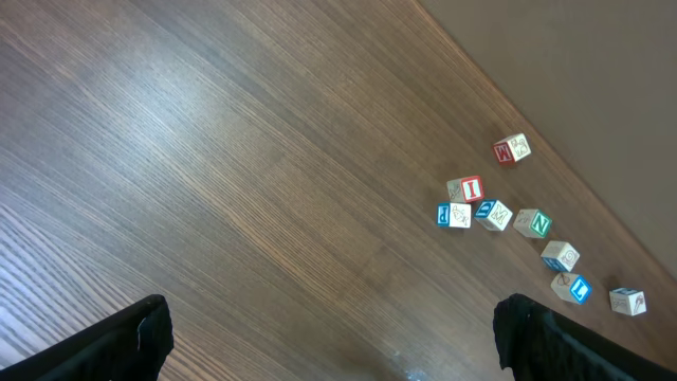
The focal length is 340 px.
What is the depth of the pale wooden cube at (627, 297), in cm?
49.7
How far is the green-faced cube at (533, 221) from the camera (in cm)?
47.4
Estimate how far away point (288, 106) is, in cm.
41.4
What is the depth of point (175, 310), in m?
0.36
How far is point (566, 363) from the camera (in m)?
0.07
